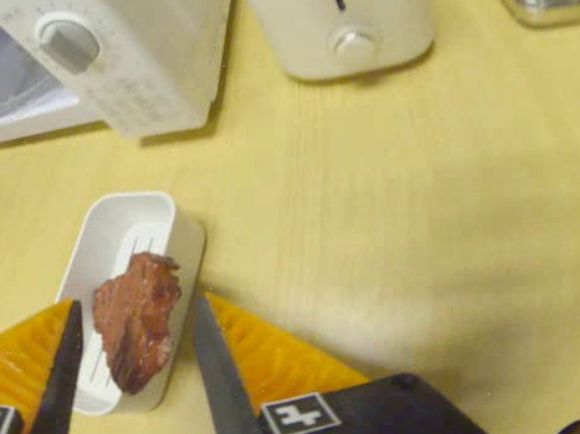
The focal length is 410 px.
Find the depth of the microwave at (66, 1).
17.1cm
Depth of the white tray at (128, 237) from the viewer?
26.4cm
how far away is pixel (46, 375) from the camera in this shot
8.7cm
Can you estimate how far the white tray at (128, 237) is from the microwave at (66, 1)?
18.5cm
Do you think pixel (257, 122) or pixel (362, 385) is closer to the camera?
pixel (362, 385)
Which is the more distant of pixel (297, 212) and pixel (54, 9)?
pixel (297, 212)
From the camera, how far is pixel (206, 244)?
26.3cm
